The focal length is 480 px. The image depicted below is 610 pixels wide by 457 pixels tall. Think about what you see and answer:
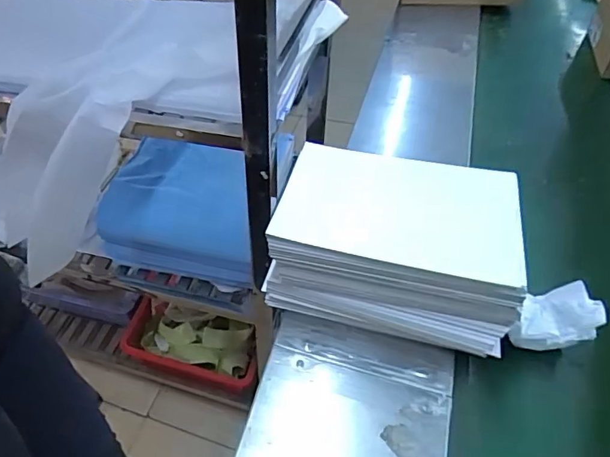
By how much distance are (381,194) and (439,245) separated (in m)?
0.120

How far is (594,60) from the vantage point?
51.99 inches

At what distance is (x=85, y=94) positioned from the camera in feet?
2.139

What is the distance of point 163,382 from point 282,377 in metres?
0.824

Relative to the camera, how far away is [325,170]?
75.3 cm

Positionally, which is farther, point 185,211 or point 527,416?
point 185,211

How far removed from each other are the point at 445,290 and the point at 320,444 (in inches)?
9.35

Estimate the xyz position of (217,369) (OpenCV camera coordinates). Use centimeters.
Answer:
(-22.4, 35.5, 119.0)

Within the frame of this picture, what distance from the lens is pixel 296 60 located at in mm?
710

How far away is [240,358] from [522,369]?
70.7 centimetres

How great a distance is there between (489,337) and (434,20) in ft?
3.529

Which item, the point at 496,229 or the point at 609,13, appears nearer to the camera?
the point at 496,229

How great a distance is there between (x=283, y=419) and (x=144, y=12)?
0.825 metres

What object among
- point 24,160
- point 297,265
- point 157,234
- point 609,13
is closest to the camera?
point 297,265

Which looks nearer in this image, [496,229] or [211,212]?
[496,229]

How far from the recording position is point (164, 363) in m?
1.228

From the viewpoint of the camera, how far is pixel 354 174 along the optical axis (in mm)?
749

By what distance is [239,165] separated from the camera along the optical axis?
96.3cm

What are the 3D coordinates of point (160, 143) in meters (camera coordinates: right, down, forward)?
(-0.312, -0.183, 0.992)

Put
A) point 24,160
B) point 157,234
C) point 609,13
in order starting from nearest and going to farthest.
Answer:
point 24,160
point 157,234
point 609,13

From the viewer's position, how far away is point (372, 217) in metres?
0.788

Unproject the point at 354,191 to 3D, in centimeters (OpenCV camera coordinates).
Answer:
(7.5, -6.0, 76.9)

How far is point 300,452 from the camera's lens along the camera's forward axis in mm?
583
